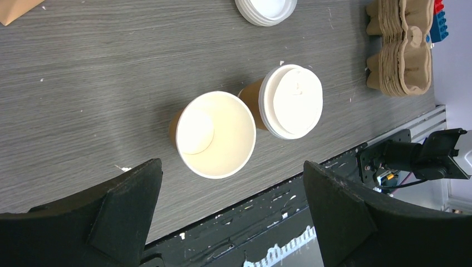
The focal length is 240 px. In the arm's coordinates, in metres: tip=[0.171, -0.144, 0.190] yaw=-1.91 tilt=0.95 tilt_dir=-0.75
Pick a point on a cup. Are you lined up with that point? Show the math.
Cup: at (282, 98)
Going straight down, the gripper lands at: (164, 145)
Offset right in the image: about 0.106 m
Offset up in the image: about 0.055 m
Image right, in the arm's axes = (cos(yaw), sin(yaw)) = (cos(-1.91), sin(-1.91)) = (-0.333, -0.943)
Image up, in the arm's axes = (-sin(yaw), cos(yaw)) = (0.943, -0.333)
Move = offset right * image right + offset up * image up = 0.106 * (-0.333, -0.943) + 0.055 * (0.943, -0.333) = (0.017, -0.118) m
Target = tip + move = (0.171, -0.144) + (0.017, -0.118) = (0.188, -0.262) m
Distance to move = sqrt(0.017^2 + (-0.118)^2) = 0.119 m
Lined up (within 0.02 m)? 0.119 >= 0.02, so no
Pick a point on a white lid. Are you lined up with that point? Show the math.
White lid: at (264, 12)
Going straight down, the gripper lands at: (164, 145)
Offset right in the image: about 0.123 m
Offset up in the image: about 0.179 m
Image right, in the arm's axes = (cos(yaw), sin(yaw)) = (cos(-1.91), sin(-1.91)) = (-0.333, -0.943)
Image up, in the arm's axes = (-sin(yaw), cos(yaw)) = (0.943, -0.333)
Move = offset right * image right + offset up * image up = 0.123 * (-0.333, -0.943) + 0.179 * (0.943, -0.333) = (0.128, -0.176) m
Target = tip + move = (0.171, -0.144) + (0.128, -0.176) = (0.299, -0.320) m
Distance to move = sqrt(0.128^2 + (-0.176)^2) = 0.218 m
Lined up (within 0.02 m)? 0.218 >= 0.02, so no
